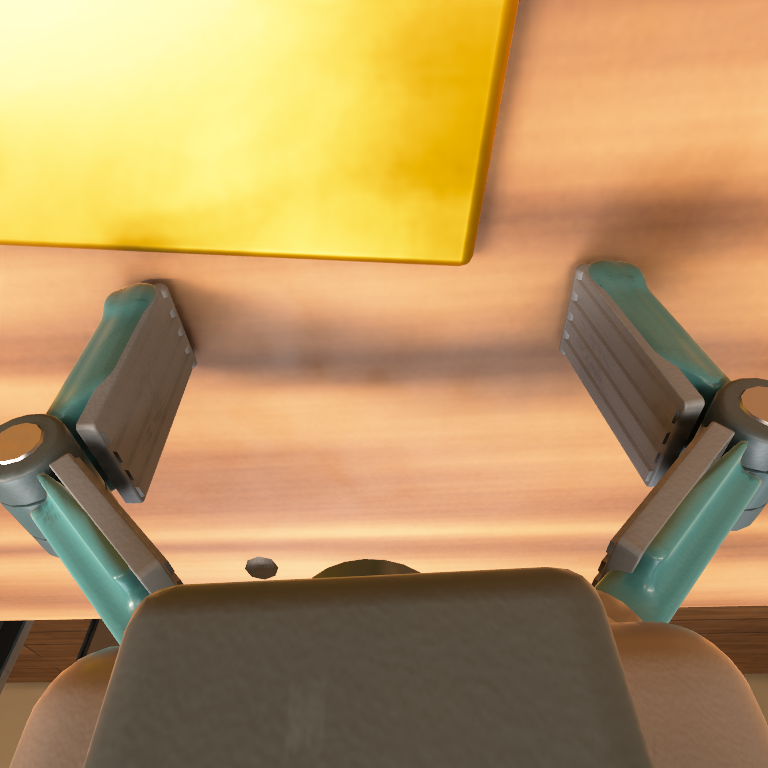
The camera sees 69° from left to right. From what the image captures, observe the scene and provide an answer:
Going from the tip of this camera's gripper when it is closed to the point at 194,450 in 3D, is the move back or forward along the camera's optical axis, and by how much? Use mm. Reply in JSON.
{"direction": "forward", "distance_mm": 38}

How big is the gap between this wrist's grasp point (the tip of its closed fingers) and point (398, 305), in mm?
5

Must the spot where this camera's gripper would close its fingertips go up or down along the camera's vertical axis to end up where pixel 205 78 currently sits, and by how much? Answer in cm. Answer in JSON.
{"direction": "up", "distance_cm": 3.2}

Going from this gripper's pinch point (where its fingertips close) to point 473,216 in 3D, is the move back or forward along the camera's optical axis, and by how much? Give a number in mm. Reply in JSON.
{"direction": "back", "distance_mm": 26}

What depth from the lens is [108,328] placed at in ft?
0.379

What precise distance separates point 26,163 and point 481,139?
0.083 metres

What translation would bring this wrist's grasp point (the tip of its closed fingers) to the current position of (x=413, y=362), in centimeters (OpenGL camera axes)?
(0.8, -1.2, -1.1)

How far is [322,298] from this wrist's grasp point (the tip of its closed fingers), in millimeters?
14

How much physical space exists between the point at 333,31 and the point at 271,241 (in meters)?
0.040

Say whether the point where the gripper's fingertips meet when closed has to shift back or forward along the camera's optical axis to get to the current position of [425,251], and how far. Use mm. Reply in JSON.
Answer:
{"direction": "back", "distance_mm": 21}

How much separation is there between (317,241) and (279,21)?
3.8cm

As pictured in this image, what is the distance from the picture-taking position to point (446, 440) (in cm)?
16.8

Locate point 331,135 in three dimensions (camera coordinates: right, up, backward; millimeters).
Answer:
(-9, 44, -98)

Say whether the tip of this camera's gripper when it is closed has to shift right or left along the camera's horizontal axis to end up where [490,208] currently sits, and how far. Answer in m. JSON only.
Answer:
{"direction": "right", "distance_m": 0.023}

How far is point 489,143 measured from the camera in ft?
0.326

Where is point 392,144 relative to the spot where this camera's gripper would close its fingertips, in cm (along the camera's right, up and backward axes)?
(0.2, 2.5, 3.6)

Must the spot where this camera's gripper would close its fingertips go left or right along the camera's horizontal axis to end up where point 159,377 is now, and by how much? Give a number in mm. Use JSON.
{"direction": "left", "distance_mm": 49}

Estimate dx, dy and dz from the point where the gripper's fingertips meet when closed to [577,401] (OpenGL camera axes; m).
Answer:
(0.055, -0.023, -0.021)

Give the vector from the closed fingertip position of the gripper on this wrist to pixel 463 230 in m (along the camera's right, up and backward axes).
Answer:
(0.016, 0.012, 0.025)

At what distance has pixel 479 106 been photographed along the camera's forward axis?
9.4 cm
